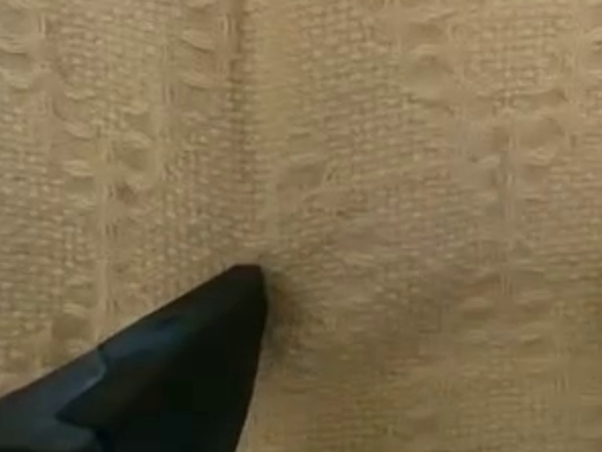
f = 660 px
point 297,290 depth value:
11 centimetres
range point 499,72 to point 57,279:
8 centimetres
distance camera to point 464,64:
10 centimetres
